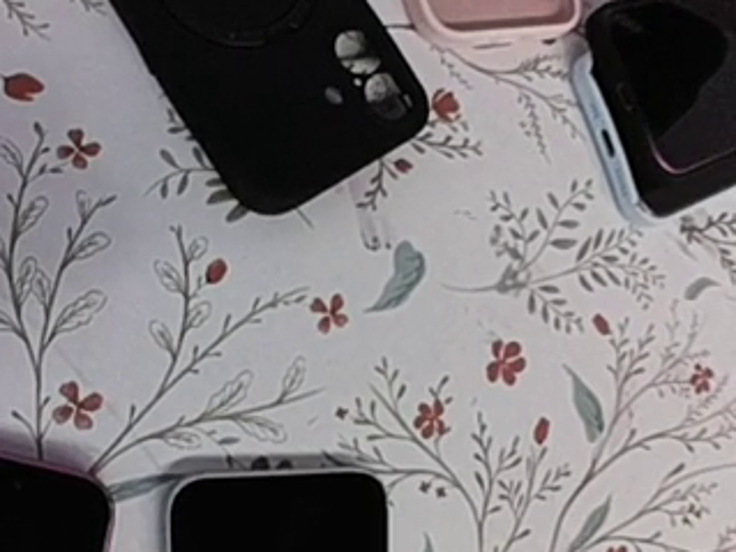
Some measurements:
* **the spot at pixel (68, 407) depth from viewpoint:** 21.0 centimeters
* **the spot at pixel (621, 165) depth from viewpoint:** 29.7 centimeters
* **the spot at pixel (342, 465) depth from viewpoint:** 24.3 centimeters
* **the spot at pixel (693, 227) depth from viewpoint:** 32.5 centimeters
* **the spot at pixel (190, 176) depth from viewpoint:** 23.5 centimeters
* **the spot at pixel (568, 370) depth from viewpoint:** 28.5 centimeters
